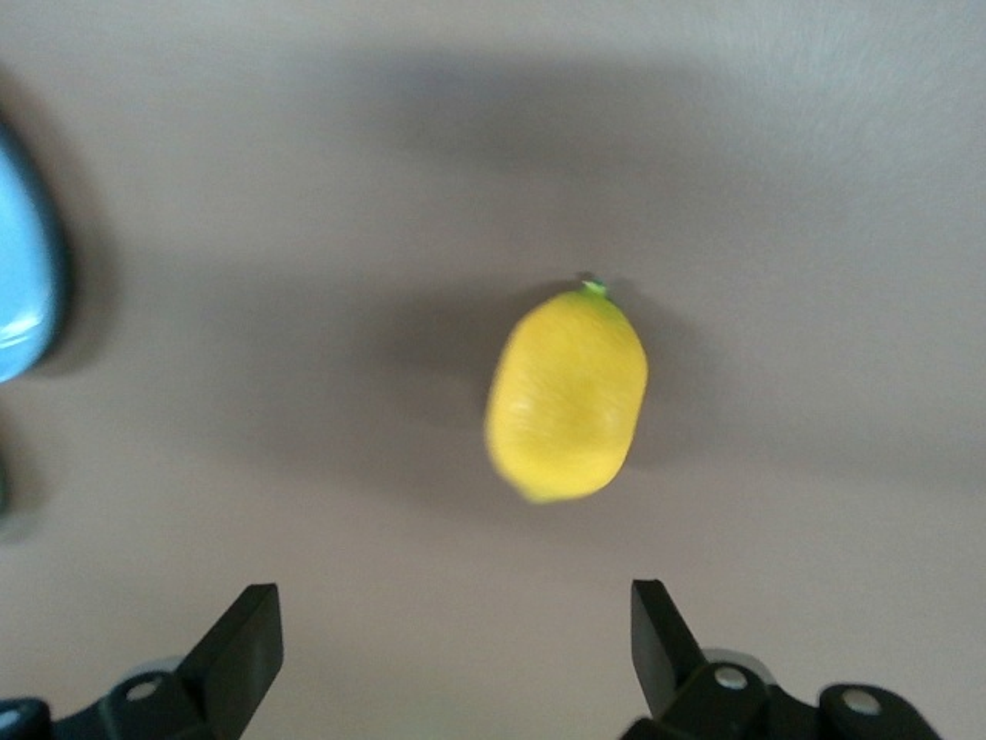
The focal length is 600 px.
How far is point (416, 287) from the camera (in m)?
0.291
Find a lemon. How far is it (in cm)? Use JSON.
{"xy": [566, 396], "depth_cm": 23.6}
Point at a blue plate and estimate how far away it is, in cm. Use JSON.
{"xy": [22, 262], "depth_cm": 33.5}
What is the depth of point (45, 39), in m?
0.287
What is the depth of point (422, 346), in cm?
30.4
